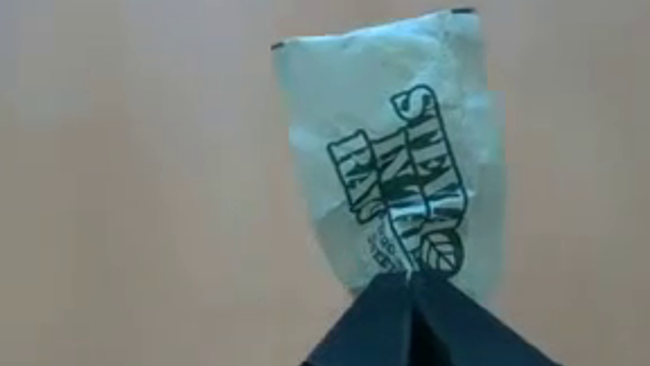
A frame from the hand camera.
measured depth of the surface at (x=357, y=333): 8 centimetres
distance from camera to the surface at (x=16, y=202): 21 centimetres
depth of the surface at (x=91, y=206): 21 centimetres
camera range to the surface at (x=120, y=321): 19 centimetres
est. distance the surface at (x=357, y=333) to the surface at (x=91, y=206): 14 centimetres
